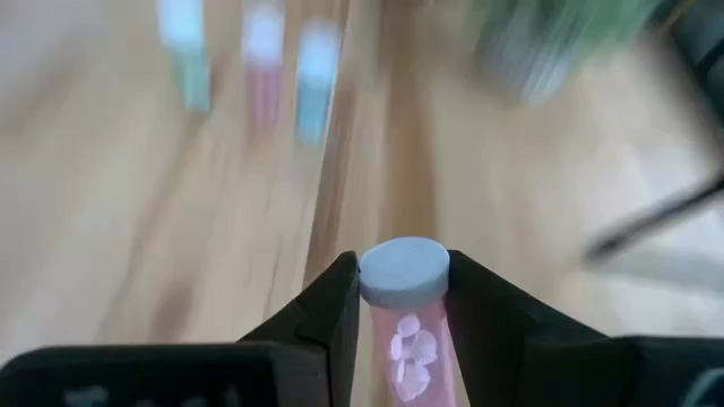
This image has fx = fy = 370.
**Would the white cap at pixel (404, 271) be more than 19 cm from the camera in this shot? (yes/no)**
no

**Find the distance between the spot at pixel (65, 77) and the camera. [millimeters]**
about 247 mm

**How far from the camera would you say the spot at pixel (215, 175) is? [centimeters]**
about 23.4 cm

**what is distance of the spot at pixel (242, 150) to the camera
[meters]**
about 0.248 m

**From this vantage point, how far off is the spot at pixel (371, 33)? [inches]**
about 13.8 in

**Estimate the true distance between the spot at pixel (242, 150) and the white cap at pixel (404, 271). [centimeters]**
about 18.5 cm

